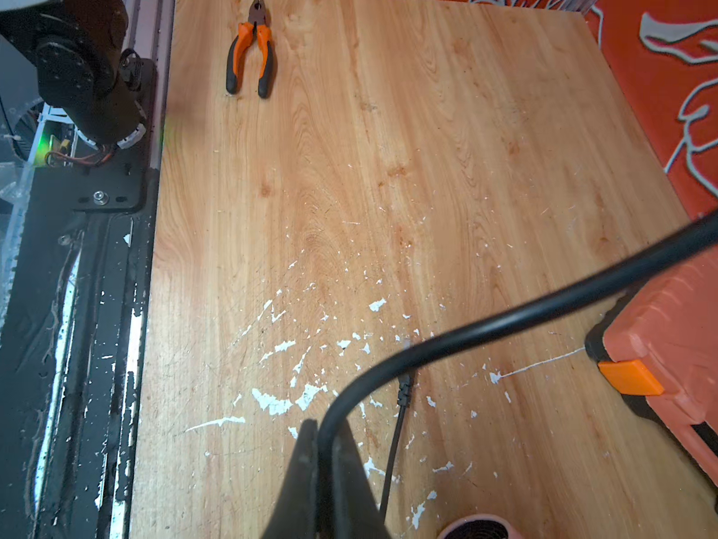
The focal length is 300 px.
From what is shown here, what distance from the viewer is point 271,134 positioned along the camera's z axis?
1.198 feet

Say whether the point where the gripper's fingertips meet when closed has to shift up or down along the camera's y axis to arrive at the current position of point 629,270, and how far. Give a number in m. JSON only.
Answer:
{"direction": "up", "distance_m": 0.048}

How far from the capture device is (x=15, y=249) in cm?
25.3

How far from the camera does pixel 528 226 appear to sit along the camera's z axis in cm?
41.5

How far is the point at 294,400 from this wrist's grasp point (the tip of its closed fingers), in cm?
20.2

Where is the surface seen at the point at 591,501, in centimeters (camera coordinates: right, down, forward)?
(22.0, 20.7, 32.3)

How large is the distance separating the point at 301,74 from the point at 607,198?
457 millimetres

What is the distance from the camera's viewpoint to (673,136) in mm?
523

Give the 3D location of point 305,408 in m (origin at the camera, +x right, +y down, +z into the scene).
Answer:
(-0.052, 0.121, 0.280)

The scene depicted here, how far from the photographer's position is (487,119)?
0.46m

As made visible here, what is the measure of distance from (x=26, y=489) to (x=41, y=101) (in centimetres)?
37.0

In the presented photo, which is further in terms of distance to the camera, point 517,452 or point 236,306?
point 517,452

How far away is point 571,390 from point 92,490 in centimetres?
46.2

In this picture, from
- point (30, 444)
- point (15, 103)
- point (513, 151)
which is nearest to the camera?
point (30, 444)

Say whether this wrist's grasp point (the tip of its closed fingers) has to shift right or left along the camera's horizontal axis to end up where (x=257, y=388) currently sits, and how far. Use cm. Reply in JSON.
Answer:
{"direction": "left", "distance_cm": 8.5}

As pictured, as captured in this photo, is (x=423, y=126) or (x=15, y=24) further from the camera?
(x=423, y=126)

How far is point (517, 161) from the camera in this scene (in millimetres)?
447

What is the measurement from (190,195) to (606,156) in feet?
1.92

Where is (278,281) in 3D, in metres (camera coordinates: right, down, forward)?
(-0.087, 0.012, 0.310)

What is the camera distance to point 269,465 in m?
0.26

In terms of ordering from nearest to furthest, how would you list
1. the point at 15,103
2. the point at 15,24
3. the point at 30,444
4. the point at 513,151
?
the point at 15,24, the point at 30,444, the point at 15,103, the point at 513,151

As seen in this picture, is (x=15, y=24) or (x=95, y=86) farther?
(x=95, y=86)

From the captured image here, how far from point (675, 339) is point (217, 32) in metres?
0.63

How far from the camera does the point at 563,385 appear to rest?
13.97 inches

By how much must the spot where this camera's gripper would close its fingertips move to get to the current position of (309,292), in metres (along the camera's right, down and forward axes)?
(-0.043, -0.027, 0.220)

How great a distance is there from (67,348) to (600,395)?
0.54 meters

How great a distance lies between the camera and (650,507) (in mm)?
336
